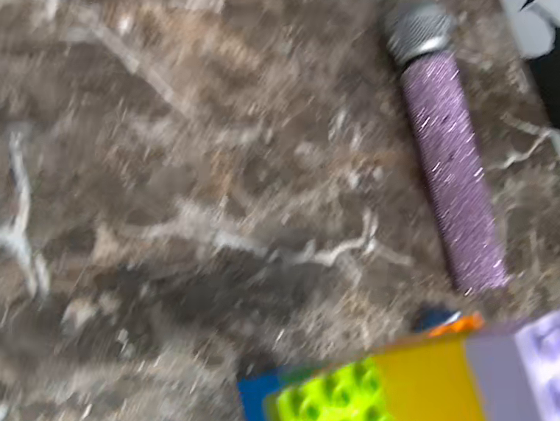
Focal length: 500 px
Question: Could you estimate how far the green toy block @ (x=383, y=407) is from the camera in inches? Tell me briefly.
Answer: 7.2 in from the camera.

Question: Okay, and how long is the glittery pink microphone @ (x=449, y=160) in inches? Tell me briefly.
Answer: About 8.9 in.

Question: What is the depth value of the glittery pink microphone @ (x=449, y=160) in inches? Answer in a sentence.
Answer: The glittery pink microphone @ (x=449, y=160) sits about 15.5 in away.

